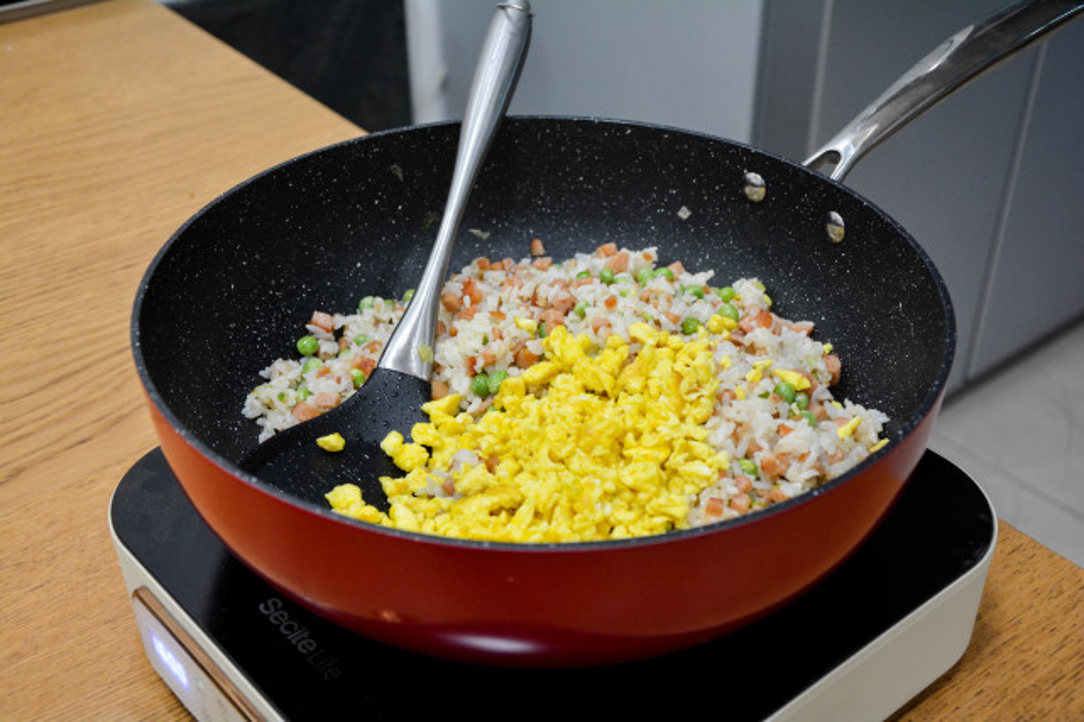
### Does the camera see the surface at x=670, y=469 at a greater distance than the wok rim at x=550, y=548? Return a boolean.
True

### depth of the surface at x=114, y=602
70.6 centimetres.

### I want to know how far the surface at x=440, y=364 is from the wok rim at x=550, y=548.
27.3 centimetres or so.

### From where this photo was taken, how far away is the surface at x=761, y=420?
I'd estimate 71.1 centimetres.

